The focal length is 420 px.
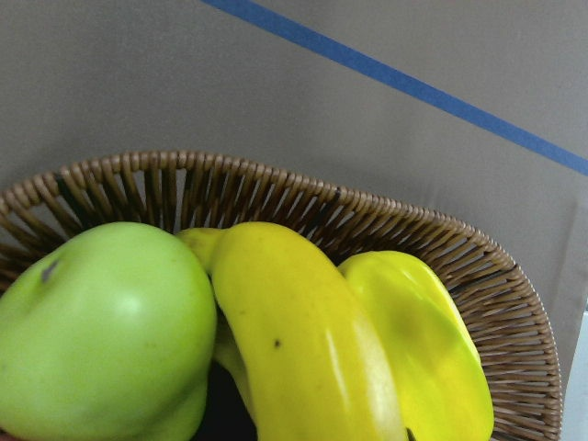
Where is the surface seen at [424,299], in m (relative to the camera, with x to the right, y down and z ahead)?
(0.048, 0.030, 0.158)

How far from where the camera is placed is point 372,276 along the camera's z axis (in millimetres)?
162

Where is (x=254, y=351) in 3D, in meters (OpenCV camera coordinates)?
(-0.010, 0.035, 0.111)

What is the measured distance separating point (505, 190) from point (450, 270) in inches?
3.27

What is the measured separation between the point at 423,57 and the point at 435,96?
0.023 meters

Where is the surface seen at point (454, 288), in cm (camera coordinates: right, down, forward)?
(8.6, 3.8, 22.9)

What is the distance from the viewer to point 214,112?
0.657ft

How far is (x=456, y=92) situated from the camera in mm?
251

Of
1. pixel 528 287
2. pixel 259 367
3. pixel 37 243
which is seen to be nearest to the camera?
pixel 259 367

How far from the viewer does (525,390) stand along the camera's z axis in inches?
9.21

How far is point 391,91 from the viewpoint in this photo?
23.6 centimetres

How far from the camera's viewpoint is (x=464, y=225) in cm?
20.9

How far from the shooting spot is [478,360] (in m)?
0.161

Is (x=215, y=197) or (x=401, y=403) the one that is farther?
(x=215, y=197)

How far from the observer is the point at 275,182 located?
0.168 meters

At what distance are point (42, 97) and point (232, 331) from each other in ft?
0.427

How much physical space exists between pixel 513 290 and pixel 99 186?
8.12 inches

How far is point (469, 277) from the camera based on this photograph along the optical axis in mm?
226

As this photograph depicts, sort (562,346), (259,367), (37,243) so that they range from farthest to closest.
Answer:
(562,346)
(37,243)
(259,367)

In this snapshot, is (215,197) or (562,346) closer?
(215,197)

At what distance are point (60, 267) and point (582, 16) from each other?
13.65 inches

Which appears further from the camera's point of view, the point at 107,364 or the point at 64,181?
the point at 64,181

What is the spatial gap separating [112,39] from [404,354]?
175 mm
